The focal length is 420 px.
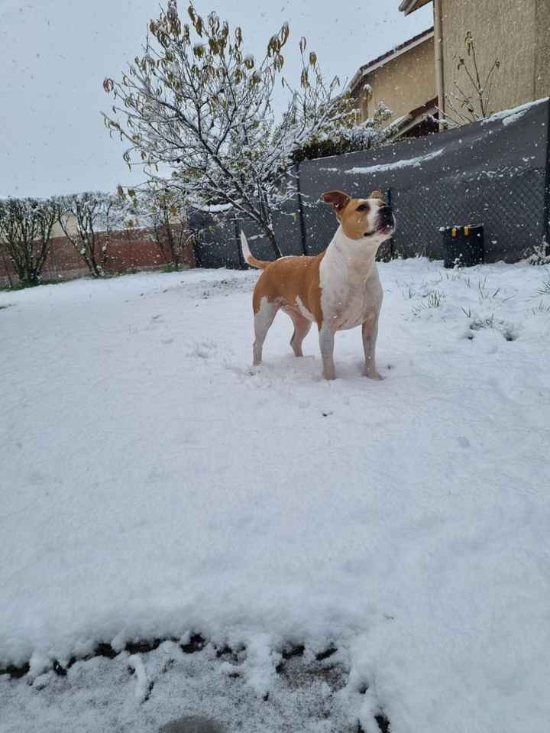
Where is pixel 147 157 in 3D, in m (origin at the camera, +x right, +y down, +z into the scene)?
(-2.27, -3.73, 7.56)

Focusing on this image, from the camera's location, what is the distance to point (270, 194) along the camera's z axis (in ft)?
29.5

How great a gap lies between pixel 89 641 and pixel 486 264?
6349 millimetres

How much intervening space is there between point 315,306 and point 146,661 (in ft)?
7.26

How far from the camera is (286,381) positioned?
3102 millimetres

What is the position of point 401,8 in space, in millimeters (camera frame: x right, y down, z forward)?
(3259, -9217, 10945)

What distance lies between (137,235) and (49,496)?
48.5 ft

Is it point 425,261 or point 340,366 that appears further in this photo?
point 425,261

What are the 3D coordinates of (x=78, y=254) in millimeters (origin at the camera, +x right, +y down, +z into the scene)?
(-7192, -4106, 15523)

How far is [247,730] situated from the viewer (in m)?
1.06

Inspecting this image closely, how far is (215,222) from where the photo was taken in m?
12.1

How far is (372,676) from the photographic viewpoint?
3.72ft

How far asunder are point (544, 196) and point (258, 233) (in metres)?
6.54

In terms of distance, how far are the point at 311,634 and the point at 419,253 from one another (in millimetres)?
7078

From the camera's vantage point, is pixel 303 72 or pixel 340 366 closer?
pixel 340 366

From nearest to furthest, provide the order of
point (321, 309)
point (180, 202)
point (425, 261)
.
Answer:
point (321, 309), point (425, 261), point (180, 202)

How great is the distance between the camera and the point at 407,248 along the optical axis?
757 cm

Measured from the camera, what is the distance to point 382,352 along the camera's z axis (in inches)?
137

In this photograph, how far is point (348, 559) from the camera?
146 centimetres

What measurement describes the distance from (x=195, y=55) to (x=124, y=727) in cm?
821

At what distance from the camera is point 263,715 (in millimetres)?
1096

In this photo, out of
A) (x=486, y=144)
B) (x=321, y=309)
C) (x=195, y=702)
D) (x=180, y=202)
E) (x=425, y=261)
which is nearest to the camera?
(x=195, y=702)

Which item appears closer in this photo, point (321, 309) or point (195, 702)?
point (195, 702)
